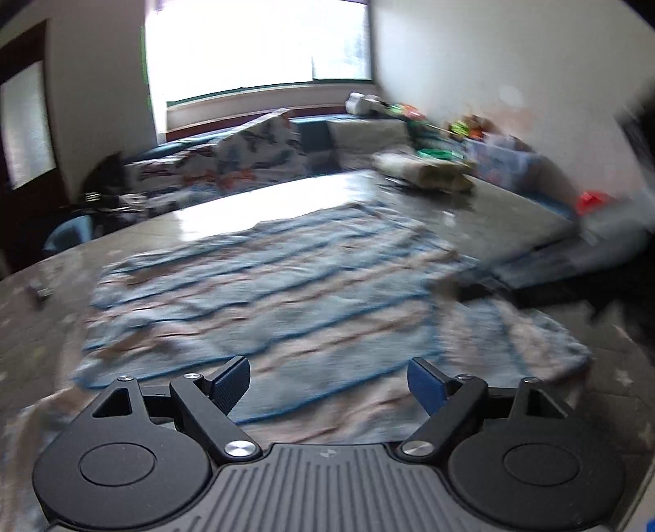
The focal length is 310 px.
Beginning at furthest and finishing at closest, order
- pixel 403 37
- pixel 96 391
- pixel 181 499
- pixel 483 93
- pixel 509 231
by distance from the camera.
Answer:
pixel 403 37 > pixel 483 93 > pixel 509 231 > pixel 96 391 > pixel 181 499

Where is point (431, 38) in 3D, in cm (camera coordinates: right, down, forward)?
(83.4, -204.4, 175.8)

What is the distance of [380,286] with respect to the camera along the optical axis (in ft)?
0.904

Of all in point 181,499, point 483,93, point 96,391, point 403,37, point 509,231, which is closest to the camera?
point 181,499

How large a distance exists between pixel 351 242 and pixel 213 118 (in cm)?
251.3

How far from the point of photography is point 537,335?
0.204 meters

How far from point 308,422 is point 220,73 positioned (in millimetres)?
2973

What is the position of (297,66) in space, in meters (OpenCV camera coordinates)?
(-0.307, -2.118, 2.343)

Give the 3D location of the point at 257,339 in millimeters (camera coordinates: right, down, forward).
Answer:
(-57, 41, 234)

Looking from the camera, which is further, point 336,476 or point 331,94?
point 331,94

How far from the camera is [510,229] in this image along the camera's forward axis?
1.262 feet

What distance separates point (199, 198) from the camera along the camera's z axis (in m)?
1.546

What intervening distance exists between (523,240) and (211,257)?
41.5 cm

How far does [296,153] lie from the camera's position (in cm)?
183.5

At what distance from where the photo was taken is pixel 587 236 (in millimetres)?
119

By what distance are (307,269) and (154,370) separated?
7.10 inches

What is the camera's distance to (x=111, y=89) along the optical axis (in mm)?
1273

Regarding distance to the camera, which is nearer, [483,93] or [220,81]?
[483,93]

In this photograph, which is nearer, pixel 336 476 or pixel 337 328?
pixel 336 476

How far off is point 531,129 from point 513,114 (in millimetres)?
167

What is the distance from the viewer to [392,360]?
204 millimetres

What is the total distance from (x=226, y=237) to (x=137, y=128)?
1886 millimetres

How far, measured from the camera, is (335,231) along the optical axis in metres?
0.379
